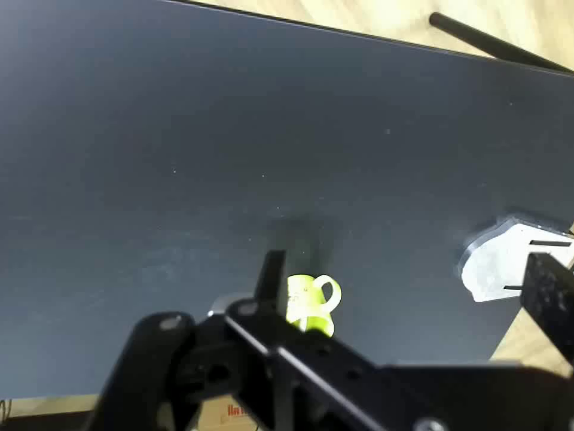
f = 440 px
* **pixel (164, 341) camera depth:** 103 mm
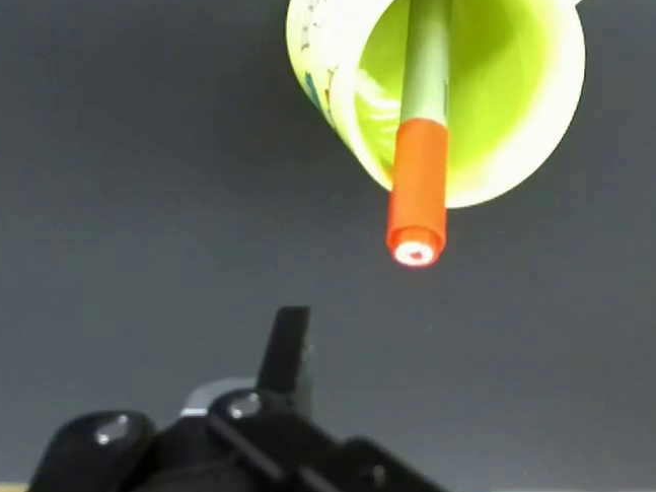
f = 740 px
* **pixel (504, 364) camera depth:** 430 mm
